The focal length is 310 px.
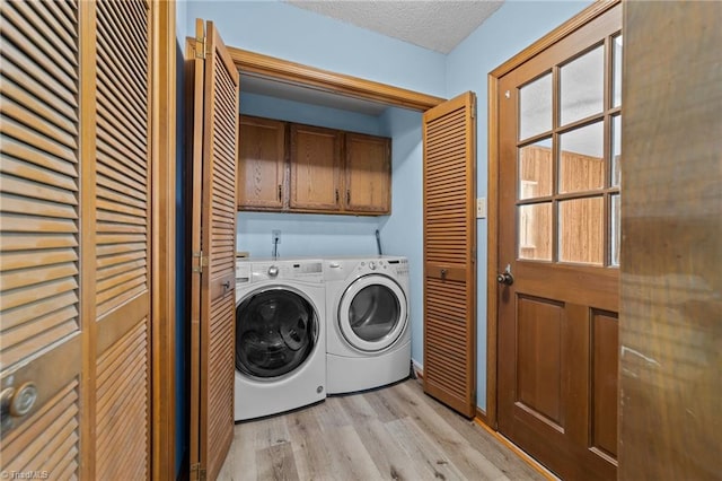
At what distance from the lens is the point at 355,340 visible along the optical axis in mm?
2127

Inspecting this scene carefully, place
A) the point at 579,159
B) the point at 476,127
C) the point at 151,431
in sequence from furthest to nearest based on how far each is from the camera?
the point at 476,127
the point at 579,159
the point at 151,431

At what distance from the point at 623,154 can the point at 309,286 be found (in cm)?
174

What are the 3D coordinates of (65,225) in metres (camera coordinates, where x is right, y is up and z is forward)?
(-0.54, 0.03, 0.57)

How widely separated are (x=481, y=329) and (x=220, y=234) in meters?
1.52

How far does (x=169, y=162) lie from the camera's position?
115 cm

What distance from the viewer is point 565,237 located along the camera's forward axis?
1381mm

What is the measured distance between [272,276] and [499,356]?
1.38 m

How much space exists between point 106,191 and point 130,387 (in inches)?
22.5

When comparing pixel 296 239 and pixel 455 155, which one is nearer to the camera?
pixel 455 155

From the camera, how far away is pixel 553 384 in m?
1.42

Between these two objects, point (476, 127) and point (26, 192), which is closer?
point (26, 192)

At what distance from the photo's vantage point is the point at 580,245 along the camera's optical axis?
4.32ft

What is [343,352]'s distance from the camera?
2.12 metres

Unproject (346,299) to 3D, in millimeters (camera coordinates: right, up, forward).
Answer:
(-96, -405, 2105)

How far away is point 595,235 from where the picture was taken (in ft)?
4.12

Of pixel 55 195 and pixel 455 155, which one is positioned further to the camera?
pixel 455 155

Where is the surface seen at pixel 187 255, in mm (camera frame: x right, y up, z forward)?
(-803, -71, 1429)

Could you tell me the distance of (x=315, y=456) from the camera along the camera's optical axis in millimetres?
1532

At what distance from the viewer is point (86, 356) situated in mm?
629

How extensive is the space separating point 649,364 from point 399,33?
208 centimetres

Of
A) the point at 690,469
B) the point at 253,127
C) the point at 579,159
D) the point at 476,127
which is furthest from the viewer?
the point at 253,127

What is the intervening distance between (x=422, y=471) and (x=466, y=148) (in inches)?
67.1
